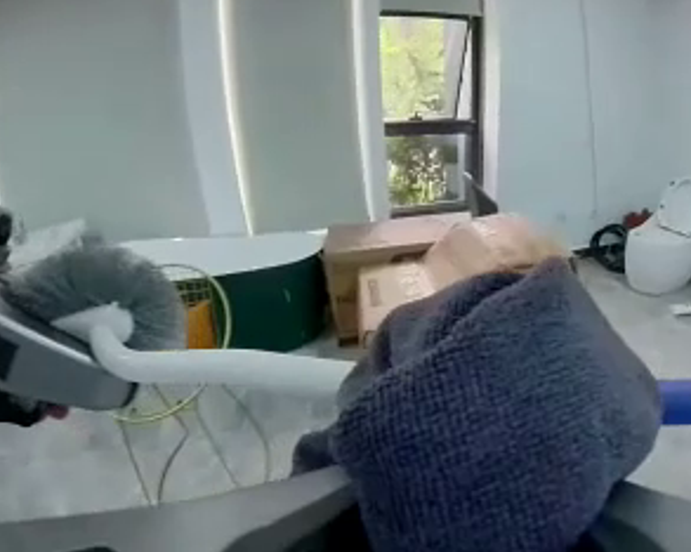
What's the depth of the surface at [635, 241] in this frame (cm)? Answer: 184.4 cm
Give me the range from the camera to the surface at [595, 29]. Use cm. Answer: 176.5 cm
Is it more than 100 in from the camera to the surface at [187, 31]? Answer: no
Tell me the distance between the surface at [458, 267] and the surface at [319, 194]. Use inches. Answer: 50.1 in
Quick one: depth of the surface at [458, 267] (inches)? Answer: 53.5 in
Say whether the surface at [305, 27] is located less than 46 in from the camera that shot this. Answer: no
